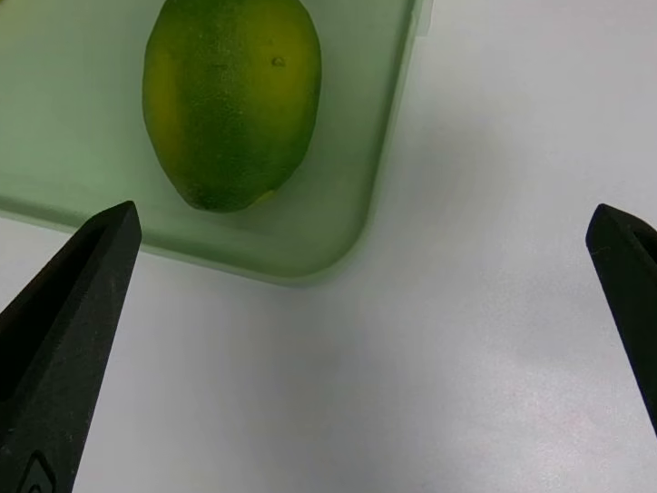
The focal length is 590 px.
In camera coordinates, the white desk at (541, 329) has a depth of 23.6 cm.
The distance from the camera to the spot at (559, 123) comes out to 23.2 cm.
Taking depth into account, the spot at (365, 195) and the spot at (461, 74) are 6.1 cm apart.
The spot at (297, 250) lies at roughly 24.7 cm from the camera.
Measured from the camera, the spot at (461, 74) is 23.6 cm away.
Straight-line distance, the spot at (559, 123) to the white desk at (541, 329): 8.1 cm.
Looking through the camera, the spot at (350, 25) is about 23.9 cm away.
